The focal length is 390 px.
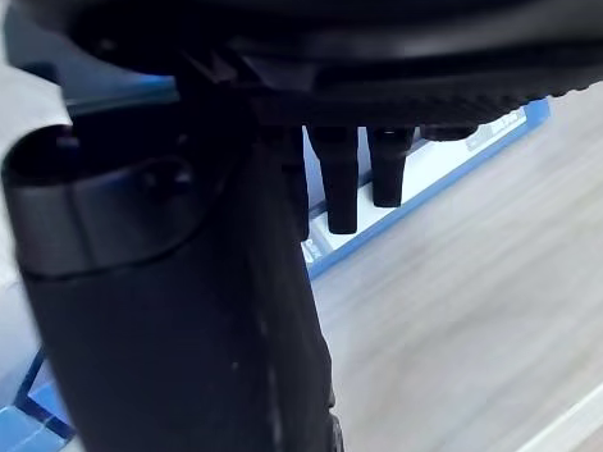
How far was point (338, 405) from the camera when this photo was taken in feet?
0.417

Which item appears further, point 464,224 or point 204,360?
point 464,224

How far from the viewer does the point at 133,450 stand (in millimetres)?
50

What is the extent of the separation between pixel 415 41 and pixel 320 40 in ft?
0.038

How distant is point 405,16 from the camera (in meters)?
0.043

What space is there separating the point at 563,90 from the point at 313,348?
59 millimetres

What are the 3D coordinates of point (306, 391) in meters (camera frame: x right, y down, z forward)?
(0.001, 0.027, 0.064)

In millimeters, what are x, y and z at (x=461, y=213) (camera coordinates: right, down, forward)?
(69, -5, 162)

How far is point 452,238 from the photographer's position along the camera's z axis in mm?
155

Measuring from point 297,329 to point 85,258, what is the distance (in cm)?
3.3

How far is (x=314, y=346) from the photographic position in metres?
0.073

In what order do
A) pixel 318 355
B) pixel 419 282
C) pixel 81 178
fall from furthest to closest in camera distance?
1. pixel 419 282
2. pixel 318 355
3. pixel 81 178

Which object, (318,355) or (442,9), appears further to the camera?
(318,355)

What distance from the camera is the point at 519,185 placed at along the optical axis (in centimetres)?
15.9

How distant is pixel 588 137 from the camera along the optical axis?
0.530ft

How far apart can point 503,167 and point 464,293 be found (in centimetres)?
7.1

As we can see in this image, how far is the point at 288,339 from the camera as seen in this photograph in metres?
0.060

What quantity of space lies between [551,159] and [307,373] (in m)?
0.154

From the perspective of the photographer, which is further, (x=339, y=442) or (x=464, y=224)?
(x=464, y=224)

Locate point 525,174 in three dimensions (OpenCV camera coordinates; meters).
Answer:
(0.098, -0.022, 0.162)

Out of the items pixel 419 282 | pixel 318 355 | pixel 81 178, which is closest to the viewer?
pixel 81 178

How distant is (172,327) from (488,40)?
51 mm

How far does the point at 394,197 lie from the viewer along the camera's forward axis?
0.136 meters
